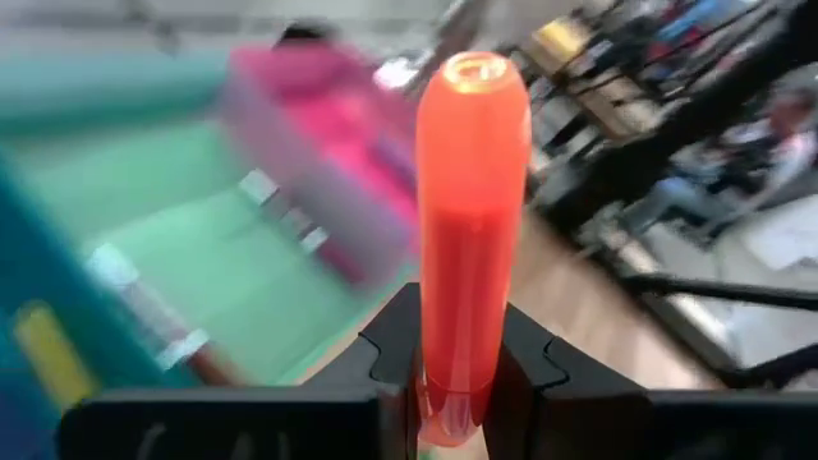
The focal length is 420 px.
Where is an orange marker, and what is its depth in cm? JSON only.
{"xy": [473, 113], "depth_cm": 4.5}
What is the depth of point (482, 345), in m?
0.066
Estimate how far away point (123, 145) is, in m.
0.320
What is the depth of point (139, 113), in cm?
33.4
